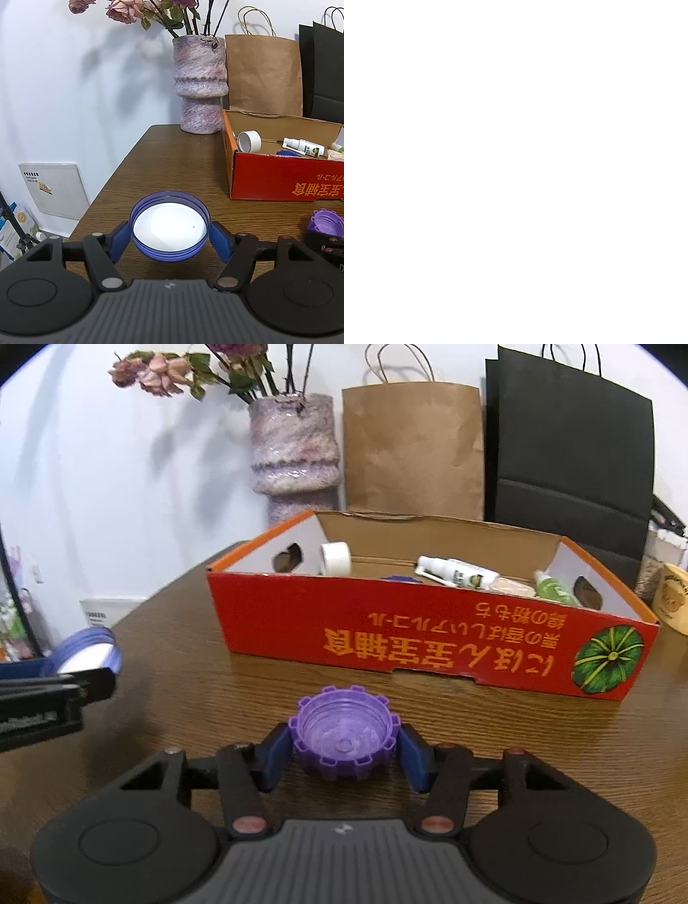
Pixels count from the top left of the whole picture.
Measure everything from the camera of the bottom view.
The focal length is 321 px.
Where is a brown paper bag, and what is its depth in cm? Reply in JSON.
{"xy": [413, 452], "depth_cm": 37.5}
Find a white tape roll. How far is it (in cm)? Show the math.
Pixel: (336, 558)
Endpoints: (321, 559), (350, 559)
Span in the image = 350 − 321 = 29 px
Physical span ≈ 3.1 cm
Distance from the camera = focal length × physical span / span in the image = 321 × 3.1 / 29 = 34.3 cm
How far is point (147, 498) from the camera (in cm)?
57.8
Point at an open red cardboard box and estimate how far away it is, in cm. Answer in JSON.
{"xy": [431, 642], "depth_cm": 19.6}
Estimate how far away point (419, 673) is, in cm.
22.1
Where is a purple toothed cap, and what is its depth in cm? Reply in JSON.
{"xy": [347, 739], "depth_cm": 14.7}
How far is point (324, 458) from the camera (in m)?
0.38
